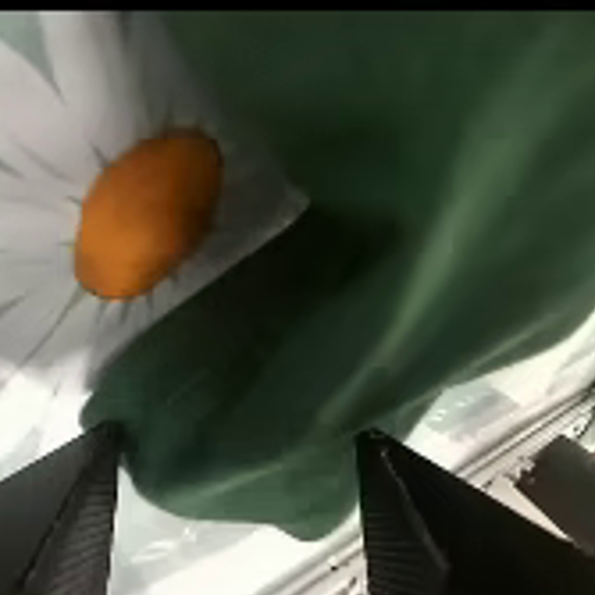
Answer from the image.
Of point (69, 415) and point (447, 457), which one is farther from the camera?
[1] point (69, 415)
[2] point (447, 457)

2

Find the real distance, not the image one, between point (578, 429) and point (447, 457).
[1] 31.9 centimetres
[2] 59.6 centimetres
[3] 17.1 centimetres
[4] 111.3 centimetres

1

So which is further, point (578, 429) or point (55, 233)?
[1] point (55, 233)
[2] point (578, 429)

2

